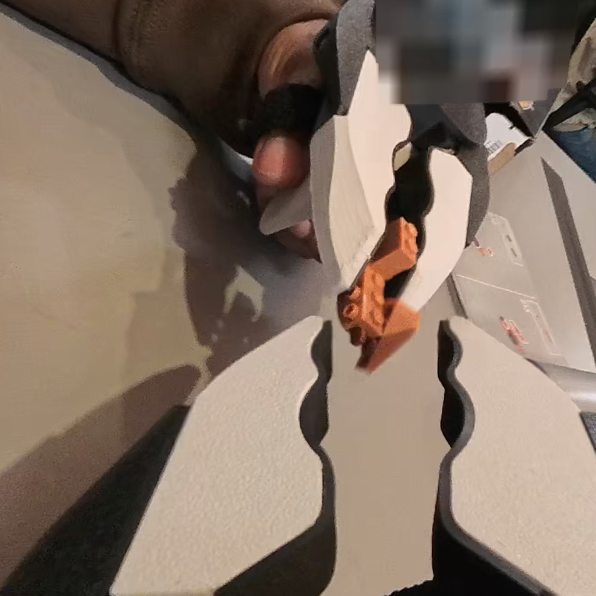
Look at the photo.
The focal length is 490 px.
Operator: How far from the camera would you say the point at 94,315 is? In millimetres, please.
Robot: The camera is separated from the point at 94,315 by 210 mm.
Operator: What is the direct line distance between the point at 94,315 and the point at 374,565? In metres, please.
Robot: A straight line from the point at 94,315 to the point at 374,565 would be 0.160 m long.
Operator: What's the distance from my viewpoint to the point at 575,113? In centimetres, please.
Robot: The point at 575,113 is at a depth of 200.9 cm.
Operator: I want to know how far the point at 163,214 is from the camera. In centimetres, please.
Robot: From the viewpoint of this photo, the point at 163,214 is 25.5 cm away.
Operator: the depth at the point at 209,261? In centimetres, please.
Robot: The point at 209,261 lies at roughly 25.3 cm from the camera.
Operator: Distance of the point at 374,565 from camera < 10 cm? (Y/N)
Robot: N
